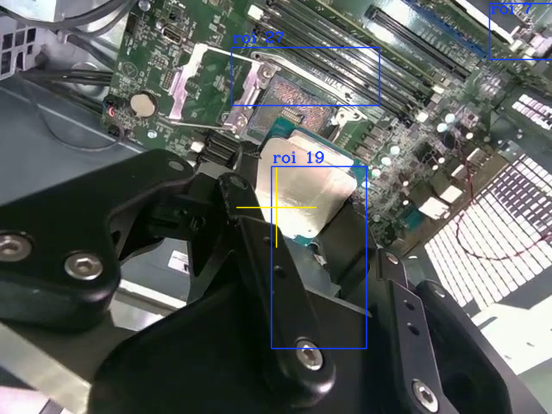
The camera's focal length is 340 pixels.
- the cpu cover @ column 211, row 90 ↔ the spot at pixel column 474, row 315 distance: 26.1 cm.
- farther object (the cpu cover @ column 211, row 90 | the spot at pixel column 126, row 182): The cpu cover @ column 211, row 90.
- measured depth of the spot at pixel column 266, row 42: 25.7 cm.
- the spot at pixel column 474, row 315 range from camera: 24.0 cm.
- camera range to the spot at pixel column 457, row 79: 26.6 cm.
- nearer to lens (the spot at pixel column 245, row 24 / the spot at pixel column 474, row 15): The spot at pixel column 474, row 15.
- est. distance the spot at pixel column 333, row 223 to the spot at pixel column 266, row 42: 17.0 cm.
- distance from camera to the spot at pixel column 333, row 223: 15.3 cm.
